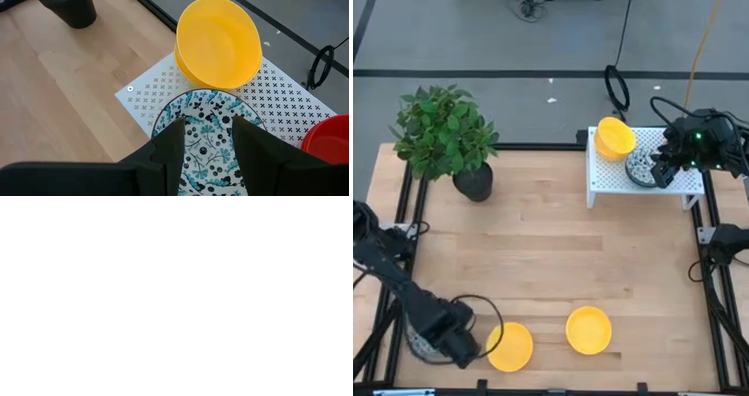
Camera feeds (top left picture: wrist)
The up/down offset of the yellow bowl seen at 218,40 from the tool axis, in the gripper's frame, is 0.026 m up.
To bring the tool in line with the white rack seen at 281,103, nudge it right.
Lining my fingers up with the yellow bowl seen at 218,40 takes a sideways move of 0.035 m right.
Counting only the direction the gripper points, the white rack seen at 281,103 is ahead of the jaw tips by 0.156 m.
The forward distance from the fingertips along the gripper's pointing direction to the yellow bowl seen at 218,40 is 0.203 m.
